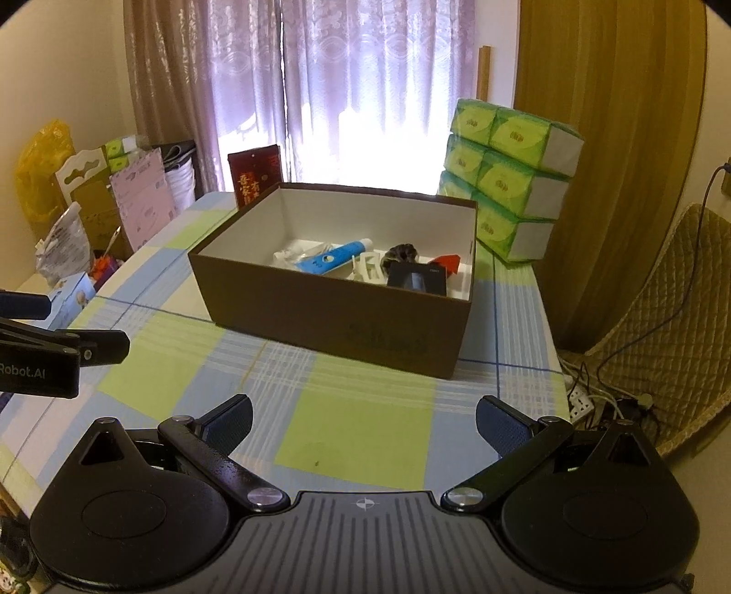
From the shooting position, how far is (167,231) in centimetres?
68.7

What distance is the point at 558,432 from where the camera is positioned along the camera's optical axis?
7.7 centimetres

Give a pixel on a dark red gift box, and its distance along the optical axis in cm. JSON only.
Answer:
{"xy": [253, 175], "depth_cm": 60.3}

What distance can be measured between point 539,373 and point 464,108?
51.6 cm

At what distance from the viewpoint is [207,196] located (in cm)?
82.5

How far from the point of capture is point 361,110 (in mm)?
1345

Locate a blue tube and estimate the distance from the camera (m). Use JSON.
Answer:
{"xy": [335, 262], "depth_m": 0.513}

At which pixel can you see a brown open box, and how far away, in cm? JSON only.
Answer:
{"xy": [320, 315], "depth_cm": 37.8}

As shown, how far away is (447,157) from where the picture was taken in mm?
649

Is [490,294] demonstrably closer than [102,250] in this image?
Yes

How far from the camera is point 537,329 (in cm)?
44.4

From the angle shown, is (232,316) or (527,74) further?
(527,74)

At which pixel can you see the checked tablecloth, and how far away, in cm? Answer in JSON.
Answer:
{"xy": [356, 424], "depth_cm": 34.7}

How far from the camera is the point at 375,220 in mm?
551

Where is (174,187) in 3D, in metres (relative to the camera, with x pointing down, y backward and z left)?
(-0.631, -1.399, 0.931)

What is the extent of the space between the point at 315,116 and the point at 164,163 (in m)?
0.768

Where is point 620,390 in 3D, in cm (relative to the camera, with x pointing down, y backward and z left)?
(18.8, -67.2, -64.6)

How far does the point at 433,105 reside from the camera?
1.245 metres

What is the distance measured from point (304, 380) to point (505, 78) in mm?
767

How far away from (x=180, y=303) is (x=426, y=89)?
130.7cm

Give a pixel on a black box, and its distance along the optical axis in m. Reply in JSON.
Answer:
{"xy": [418, 276], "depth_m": 0.457}

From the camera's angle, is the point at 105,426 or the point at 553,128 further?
the point at 553,128
